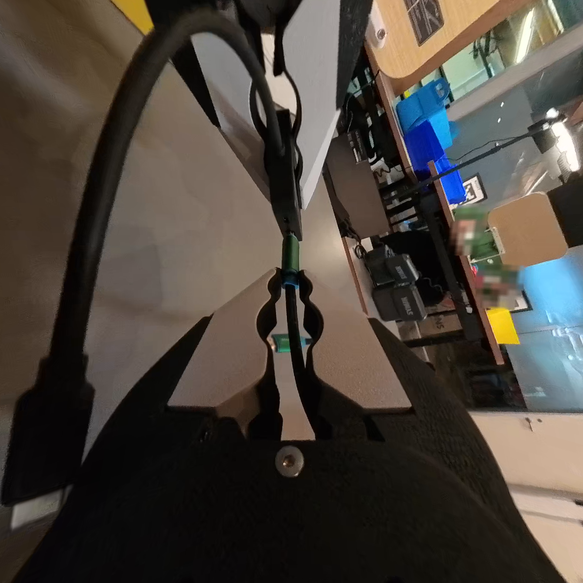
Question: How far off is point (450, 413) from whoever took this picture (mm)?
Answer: 62 millimetres.

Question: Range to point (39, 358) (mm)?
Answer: 125 millimetres.

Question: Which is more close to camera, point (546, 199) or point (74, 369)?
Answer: Point (74, 369).

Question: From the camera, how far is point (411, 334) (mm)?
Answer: 3375 millimetres.

